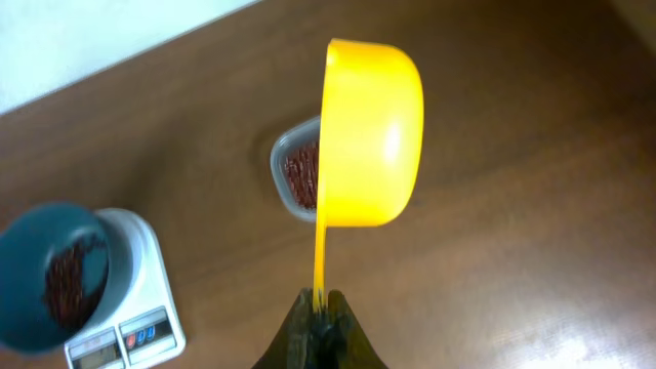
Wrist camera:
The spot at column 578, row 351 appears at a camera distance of 14.8 inches.
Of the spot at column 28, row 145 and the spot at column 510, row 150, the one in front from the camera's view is the spot at column 510, row 150.
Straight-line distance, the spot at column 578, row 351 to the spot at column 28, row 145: 33.3 inches.
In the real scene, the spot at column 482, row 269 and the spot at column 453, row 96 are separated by 9.4 inches, point to point.
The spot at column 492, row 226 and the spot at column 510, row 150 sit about 4.2 inches from each other.
